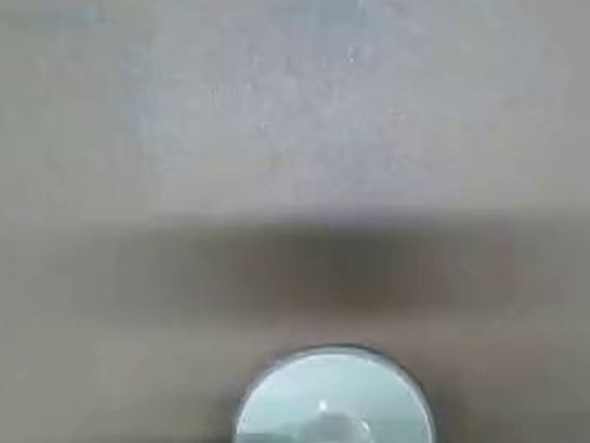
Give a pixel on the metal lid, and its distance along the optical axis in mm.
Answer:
(334, 416), 184 mm

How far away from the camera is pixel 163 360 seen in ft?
0.639

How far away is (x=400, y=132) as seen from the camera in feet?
0.605

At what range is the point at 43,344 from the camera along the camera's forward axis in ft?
0.649

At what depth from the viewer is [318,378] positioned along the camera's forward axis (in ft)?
0.605

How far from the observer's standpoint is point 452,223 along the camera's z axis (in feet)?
0.606

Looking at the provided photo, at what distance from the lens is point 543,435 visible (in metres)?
0.186

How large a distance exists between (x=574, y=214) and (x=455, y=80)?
5.3cm

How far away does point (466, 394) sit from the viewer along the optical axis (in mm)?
187

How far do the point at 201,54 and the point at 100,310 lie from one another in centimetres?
8.1

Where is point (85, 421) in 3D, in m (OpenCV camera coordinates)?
(-0.065, 0.062, 0.198)

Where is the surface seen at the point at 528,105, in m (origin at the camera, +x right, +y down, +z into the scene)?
(0.068, -0.034, 0.181)

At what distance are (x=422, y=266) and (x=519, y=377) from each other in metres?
0.046

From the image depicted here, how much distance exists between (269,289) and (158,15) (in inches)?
3.31

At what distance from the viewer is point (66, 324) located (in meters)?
0.197
